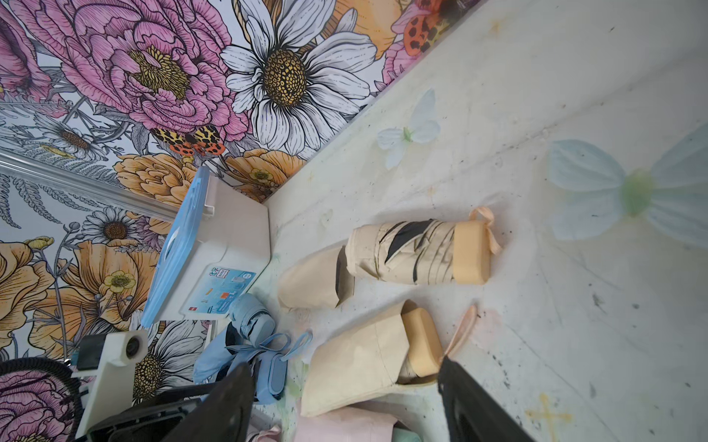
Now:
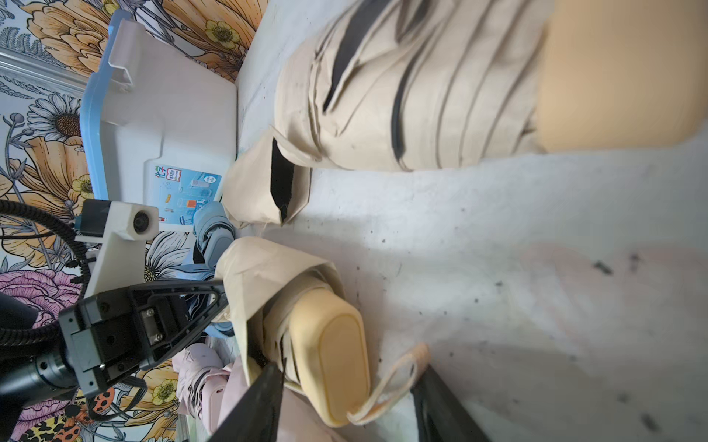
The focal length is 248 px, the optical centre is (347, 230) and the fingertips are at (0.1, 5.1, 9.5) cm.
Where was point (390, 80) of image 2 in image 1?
[412, 259]
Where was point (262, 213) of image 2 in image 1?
[324, 302]
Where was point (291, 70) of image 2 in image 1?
[360, 239]
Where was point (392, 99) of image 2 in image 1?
[413, 264]
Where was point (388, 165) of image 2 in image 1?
[409, 282]
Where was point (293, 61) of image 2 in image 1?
[360, 234]
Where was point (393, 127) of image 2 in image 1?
[413, 272]
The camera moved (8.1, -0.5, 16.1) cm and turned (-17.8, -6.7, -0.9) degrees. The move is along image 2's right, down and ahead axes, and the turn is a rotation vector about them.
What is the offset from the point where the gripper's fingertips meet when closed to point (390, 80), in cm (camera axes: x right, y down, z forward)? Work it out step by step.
In image 1: (412, 259)
Lens distortion: small, but non-square pixels can throw off triangulation
Depth ≈ 7.9 cm
Right of the camera ≈ 1.4 cm
Down from the camera ≈ -4.5 cm
From the fingertips = (right, down, depth) − fingertips = (1.4, -4.5, 7.9) − (0.1, 5.1, 9.5) = (1.3, -9.6, -1.6) cm
Between the fingers? no
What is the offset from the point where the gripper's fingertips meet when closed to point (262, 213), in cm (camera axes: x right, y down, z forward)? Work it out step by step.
In image 1: (324, 302)
Lens distortion: small
Without the rotation = (324, 302) rotated by (17.8, 6.7, 0.9) degrees = (353, 223)
Parallax in x = 353 − 262 = 91 px
Pixels from centre = 353 − 347 = 6 px
Depth = (focal length × move right − pixels from centre × move ahead) ÷ parallax = (248 × 8.1 − 6 × 16.1) ÷ 91 = (2008.8 − 96.6) ÷ 91 = 1912.2 ÷ 91 = 21.0 cm
Right of the camera = (x − centre x) × depth ÷ focal length = (262 − 347) × 21.0 ÷ 248 = -7.2 cm
Down from the camera = (y − centre y) × depth ÷ focal length = (213 − 230) × 21.0 ÷ 248 = -1.4 cm
From the fingertips = (right, down, depth) − fingertips = (-7.2, -1.4, 21.0) − (0.1, 5.1, 9.5) = (-7.3, -6.5, 11.5) cm
Between the fingers? no
